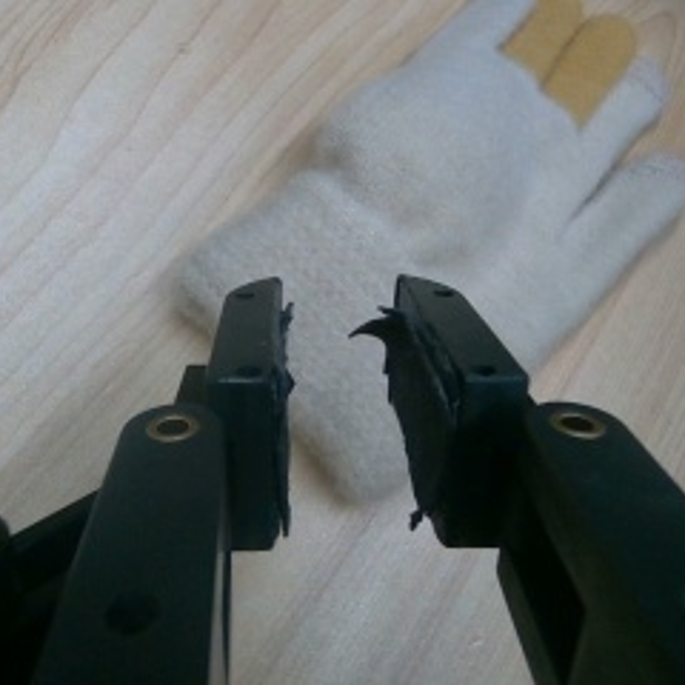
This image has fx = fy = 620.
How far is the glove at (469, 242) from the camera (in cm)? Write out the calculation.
Real span ≈ 8.9 cm
Edges: (346, 103), (558, 343)
Apparent span = sqrt((558 - 346)^2 + (343 - 103)^2) = 320 px
Depth = focal length * real span / apparent span = 620 * 8.9 / 320 = 17.2 cm
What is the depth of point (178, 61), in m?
0.18
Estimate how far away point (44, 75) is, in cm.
17.2
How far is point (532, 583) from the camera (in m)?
0.07
